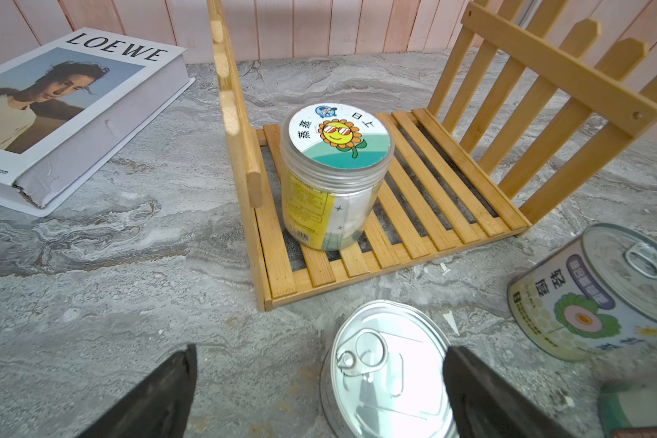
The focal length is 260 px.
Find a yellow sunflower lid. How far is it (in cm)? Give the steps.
Location: (338, 135)
Endpoints: (288, 123), (389, 148)
Size in pixels = sqrt((389 - 288)^2 + (148 - 123)^2) = 104 px
Physical size: about 7.4 cm
Depth = focal length * physical size / size in pixels = 260 * 7.4 / 104 = 18.5 cm
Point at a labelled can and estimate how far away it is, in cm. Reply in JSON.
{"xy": [612, 295], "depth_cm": 16.7}
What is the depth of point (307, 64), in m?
0.48
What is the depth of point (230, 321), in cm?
20.8
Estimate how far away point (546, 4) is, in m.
0.23
